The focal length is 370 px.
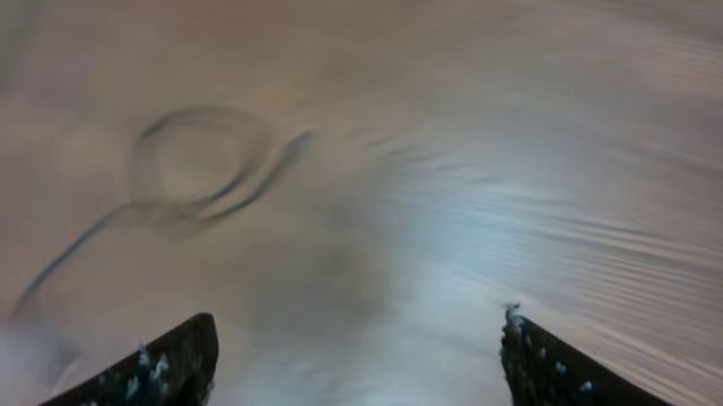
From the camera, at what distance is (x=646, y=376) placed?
40.9 centimetres

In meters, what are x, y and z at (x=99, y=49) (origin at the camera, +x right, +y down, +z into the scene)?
(-0.353, -0.208, 0.488)

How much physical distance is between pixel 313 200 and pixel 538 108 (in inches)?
11.86

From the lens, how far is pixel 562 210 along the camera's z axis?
1.434ft

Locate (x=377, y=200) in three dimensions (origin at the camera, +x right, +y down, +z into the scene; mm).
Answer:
(18, -4, 447)

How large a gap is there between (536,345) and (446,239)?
0.367 metres

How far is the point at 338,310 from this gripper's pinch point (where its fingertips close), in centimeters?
35.0

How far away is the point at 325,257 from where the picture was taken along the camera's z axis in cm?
44.0

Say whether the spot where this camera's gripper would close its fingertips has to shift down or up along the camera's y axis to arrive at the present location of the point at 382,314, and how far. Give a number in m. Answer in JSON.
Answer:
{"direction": "down", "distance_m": 0.096}

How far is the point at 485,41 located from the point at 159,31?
0.431 metres

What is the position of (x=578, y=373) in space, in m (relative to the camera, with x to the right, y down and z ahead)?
(0.039, 0.030, 0.065)

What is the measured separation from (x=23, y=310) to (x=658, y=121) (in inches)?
32.05

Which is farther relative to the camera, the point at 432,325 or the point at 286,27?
the point at 286,27

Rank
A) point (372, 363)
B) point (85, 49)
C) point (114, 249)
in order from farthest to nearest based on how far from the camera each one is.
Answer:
point (85, 49)
point (114, 249)
point (372, 363)

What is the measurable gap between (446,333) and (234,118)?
370 millimetres

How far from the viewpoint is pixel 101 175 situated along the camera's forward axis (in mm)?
464

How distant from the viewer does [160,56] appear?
483 millimetres

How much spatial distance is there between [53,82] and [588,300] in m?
0.729

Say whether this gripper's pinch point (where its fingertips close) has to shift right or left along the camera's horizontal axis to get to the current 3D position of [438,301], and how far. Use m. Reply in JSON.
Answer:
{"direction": "right", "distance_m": 0.090}

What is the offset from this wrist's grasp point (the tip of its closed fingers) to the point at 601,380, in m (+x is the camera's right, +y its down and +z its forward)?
(0.042, -0.003, -0.033)

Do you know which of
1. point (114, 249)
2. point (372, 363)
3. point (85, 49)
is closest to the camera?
point (372, 363)

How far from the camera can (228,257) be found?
1.458 ft

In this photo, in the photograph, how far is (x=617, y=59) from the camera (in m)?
0.460

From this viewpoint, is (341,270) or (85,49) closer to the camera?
(341,270)

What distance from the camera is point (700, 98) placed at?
449mm

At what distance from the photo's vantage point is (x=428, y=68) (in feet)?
1.534

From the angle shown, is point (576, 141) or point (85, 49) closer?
point (576, 141)
